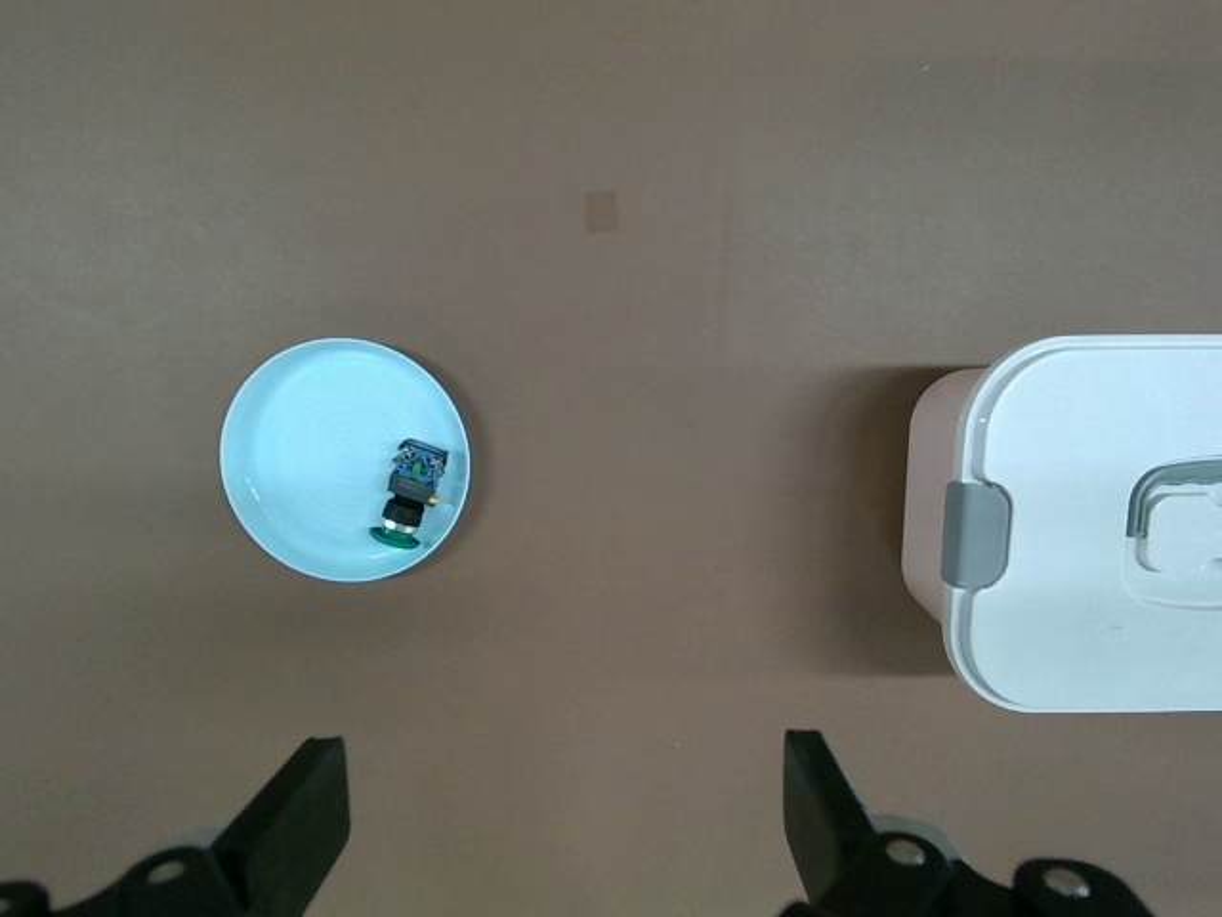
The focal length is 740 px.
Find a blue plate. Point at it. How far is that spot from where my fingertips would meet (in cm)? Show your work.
Where the fingertips would meet: at (571, 746), depth ≈ 16.4 cm
Blue plate: at (319, 419), depth ≈ 56.4 cm
Forward = object depth − fingertip depth = 56.4 − 16.4 = 40.0 cm
Right of the fingertips ≈ -21.7 cm
Down from the fingertips ≈ -9.9 cm
Total distance = √(forward² + right² + down²) = √(40.0² + (-21.7)² + (-9.9)²) = 46.6 cm
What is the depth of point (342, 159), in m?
0.54
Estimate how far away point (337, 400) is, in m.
0.56
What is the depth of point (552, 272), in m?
0.56
